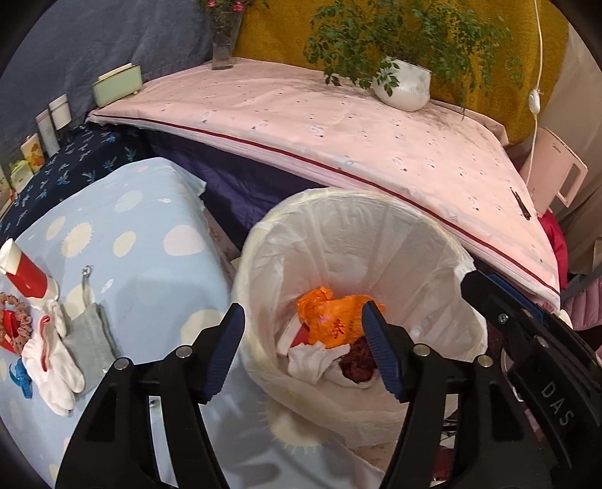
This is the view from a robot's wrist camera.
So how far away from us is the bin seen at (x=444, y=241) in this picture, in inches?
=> around 9.3 in
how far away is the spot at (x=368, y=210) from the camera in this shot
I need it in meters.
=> around 0.279 m
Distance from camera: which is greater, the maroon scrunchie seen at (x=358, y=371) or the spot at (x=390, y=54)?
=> the spot at (x=390, y=54)
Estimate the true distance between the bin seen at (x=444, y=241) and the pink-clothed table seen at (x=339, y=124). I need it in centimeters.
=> around 25.9 cm
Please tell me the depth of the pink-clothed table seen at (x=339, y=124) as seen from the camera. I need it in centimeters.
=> around 35.9 cm
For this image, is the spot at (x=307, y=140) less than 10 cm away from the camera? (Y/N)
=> N
